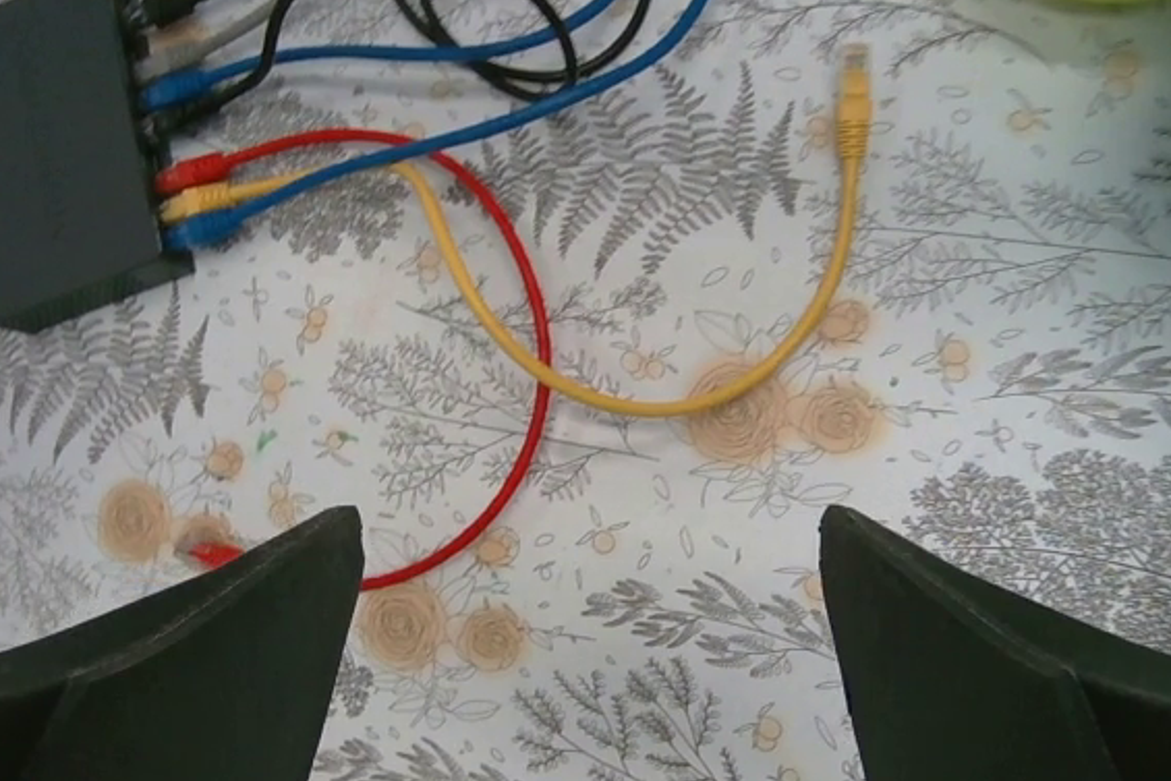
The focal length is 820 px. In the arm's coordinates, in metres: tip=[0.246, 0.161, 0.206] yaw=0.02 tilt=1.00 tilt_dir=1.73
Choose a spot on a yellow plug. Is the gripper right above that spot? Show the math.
Yellow plug: pixel (854, 65)
Where the gripper would land: (693, 521)
Error right in the image: about 0.070 m
Error up in the image: about 0.182 m
Image right, in the arm's axes = (cos(yaw), sin(yaw)) = (cos(0.02), sin(0.02)) = (1.000, 0.020)
Image up, in the arm's axes = (-sin(yaw), cos(yaw)) = (-0.020, 1.000)
Move = error right * image right + error up * image up = 0.070 * (1.000, 0.020) + 0.182 * (-0.020, 1.000) = (0.066, 0.183) m
New position = tip + move = (0.246, 0.161) + (0.066, 0.183) = (0.312, 0.344) m
Distance to move = sqrt(0.066^2 + 0.183^2) = 0.195 m
Lined up (within 0.02 m)? 0.195 >= 0.02, so no
